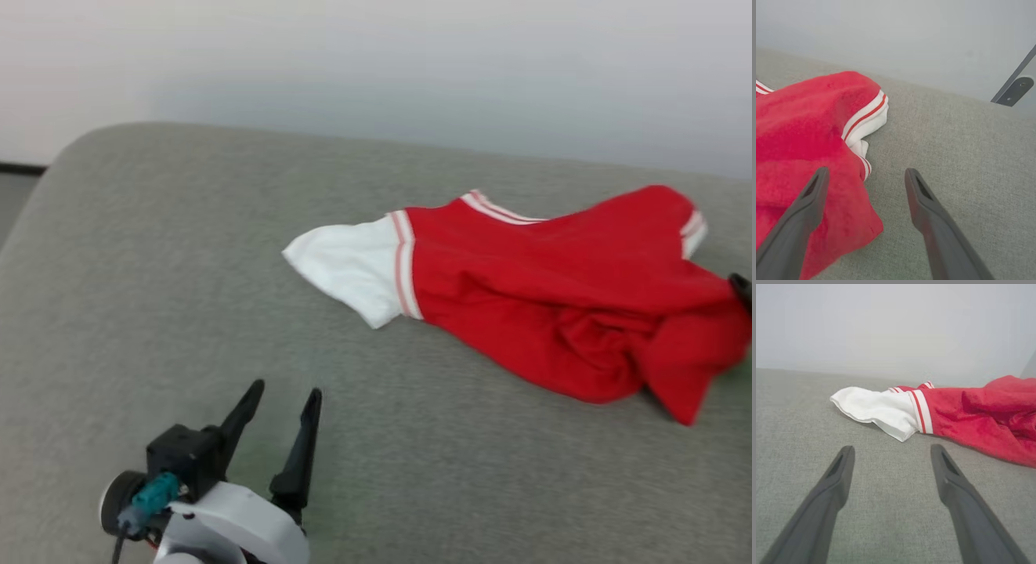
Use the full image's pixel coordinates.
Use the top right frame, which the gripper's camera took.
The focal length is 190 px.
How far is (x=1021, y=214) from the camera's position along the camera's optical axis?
23.7 cm

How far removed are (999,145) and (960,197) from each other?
105 mm

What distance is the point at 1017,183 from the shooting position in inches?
10.12

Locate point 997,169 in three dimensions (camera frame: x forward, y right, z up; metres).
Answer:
(0.261, 0.125, -0.037)

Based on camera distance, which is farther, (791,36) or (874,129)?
(791,36)

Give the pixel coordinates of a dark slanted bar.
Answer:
[1012, 91]

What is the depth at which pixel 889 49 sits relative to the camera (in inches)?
17.55

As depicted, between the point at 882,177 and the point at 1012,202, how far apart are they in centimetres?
15.1

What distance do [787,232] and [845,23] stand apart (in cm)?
45.4

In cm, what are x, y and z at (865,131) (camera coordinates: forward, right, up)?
(23.7, -3.8, 1.0)

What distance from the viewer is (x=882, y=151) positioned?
0.238m

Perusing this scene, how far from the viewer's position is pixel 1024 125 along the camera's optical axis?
12.67 inches

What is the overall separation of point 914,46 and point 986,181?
31.9 centimetres

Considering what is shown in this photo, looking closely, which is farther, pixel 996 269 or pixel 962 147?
pixel 962 147

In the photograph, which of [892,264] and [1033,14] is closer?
[892,264]

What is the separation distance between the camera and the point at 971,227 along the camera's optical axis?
8.45 inches

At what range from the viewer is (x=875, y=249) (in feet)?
0.597

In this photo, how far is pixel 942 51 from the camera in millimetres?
432
